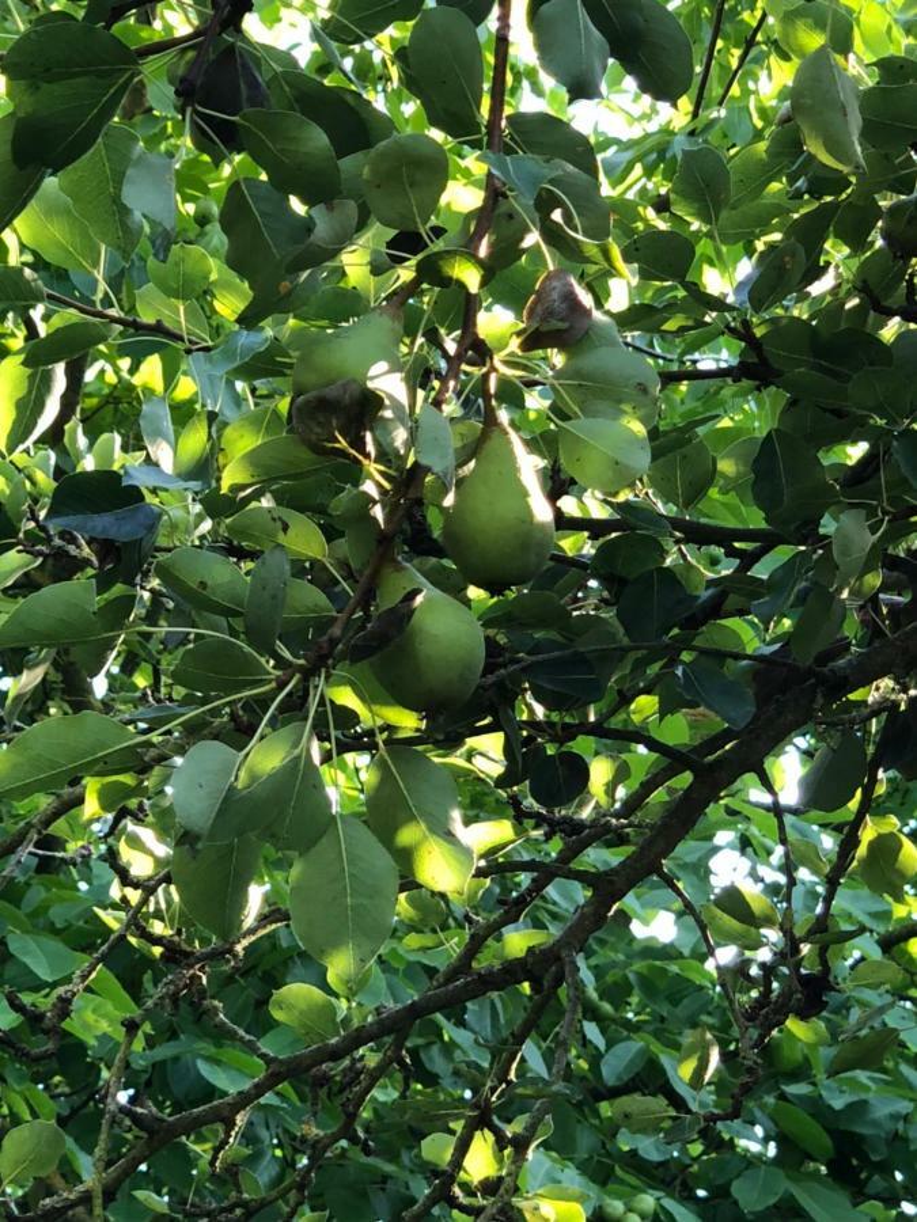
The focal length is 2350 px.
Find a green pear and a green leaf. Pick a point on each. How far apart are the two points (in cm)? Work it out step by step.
Green pear: at (500, 515), depth ≈ 113.9 cm
Green leaf: at (344, 900), depth ≈ 116.2 cm
Offset in the image plane ≈ 20.5 cm
Depth offset = 116.2 − 113.9 = 2.3 cm
Total distance = √(offset in the image plane² + depth offset²) = √(20.5² + 2.3²) = 20.6 cm
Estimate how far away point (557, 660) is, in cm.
143.2
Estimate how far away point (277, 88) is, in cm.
129.4
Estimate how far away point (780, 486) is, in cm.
148.1
